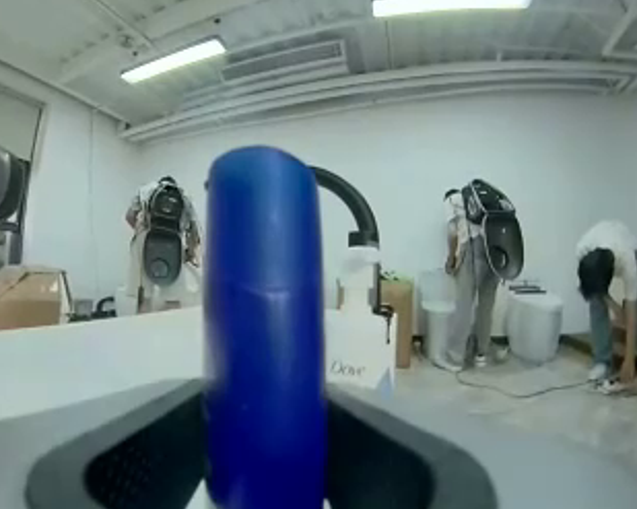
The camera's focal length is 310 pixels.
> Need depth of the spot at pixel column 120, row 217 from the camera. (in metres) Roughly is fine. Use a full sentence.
The spot at pixel column 120, row 217 lies at roughly 3.4m from the camera.
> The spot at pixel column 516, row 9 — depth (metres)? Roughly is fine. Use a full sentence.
The scene depth at the spot at pixel column 516, row 9 is 2.0m.
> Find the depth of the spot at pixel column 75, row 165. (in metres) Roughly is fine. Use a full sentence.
In camera coordinates, the spot at pixel column 75, row 165 has a depth of 2.8m.
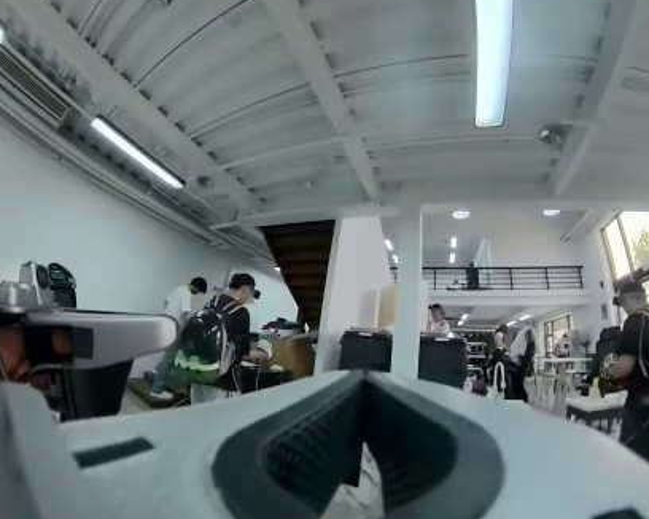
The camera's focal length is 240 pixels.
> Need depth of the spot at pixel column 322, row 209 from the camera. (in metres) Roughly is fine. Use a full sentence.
The spot at pixel column 322, row 209 lies at roughly 2.7m from the camera.
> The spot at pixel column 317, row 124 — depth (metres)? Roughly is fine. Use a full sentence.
The scene depth at the spot at pixel column 317, row 124 is 1.9m.
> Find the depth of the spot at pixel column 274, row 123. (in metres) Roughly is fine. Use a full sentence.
In camera coordinates, the spot at pixel column 274, row 123 has a depth of 1.9m.
